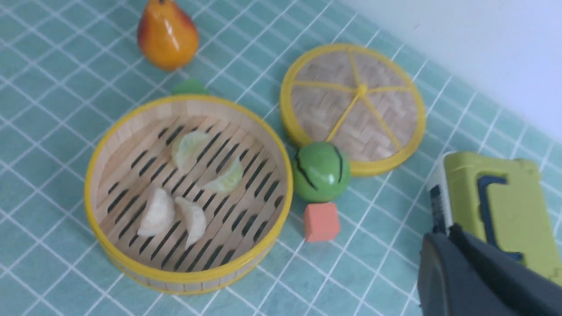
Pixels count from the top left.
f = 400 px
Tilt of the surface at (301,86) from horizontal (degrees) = 8
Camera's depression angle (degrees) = 63
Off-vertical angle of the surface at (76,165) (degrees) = 90
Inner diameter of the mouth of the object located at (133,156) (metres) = 0.20
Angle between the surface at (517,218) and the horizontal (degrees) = 3
